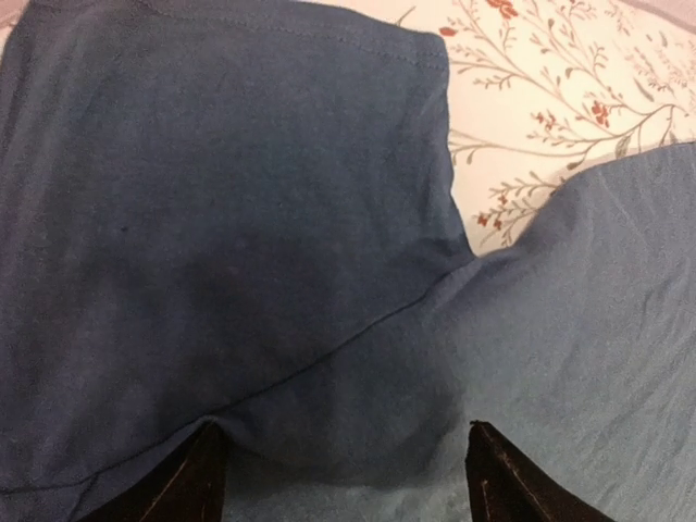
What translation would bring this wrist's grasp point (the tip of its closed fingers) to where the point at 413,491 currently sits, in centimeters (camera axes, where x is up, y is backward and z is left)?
(-3.1, -1.8, -2.4)

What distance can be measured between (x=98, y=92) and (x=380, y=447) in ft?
0.50

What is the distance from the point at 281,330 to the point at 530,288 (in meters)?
0.09

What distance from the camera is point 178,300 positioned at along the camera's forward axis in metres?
0.10

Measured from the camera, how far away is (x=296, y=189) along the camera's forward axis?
0.11m

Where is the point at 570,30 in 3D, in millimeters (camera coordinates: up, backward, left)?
(130, -160, -131)

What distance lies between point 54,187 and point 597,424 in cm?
23.5

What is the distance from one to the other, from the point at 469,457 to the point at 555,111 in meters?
0.15

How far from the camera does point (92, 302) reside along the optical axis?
0.09 metres

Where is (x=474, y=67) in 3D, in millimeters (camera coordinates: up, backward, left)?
(79, -136, -55)

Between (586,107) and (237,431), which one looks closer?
(237,431)

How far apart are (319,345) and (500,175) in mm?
91

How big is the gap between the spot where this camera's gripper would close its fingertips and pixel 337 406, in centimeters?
1.6

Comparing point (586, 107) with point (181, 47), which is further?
point (586, 107)

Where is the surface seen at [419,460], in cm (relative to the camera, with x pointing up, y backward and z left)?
(-7.0, -11.2, -2.6)

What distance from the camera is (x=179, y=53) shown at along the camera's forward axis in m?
0.11

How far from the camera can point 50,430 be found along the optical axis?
0.253 ft

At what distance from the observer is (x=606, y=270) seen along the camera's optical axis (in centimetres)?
14.5

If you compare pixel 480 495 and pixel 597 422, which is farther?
pixel 597 422

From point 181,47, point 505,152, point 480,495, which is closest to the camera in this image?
point 480,495

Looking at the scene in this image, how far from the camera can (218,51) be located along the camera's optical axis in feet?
0.38

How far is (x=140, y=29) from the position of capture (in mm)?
104

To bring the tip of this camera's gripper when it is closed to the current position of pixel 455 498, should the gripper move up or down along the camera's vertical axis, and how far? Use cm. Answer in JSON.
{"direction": "down", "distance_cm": 3.9}

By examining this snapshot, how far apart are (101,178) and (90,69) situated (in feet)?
0.14

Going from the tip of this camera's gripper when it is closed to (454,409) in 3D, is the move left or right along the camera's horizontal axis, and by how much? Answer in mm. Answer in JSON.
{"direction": "right", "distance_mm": 37}

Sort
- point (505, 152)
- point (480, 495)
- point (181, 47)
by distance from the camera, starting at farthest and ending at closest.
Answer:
point (505, 152) → point (181, 47) → point (480, 495)

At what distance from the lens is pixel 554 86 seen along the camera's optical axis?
0.15 metres
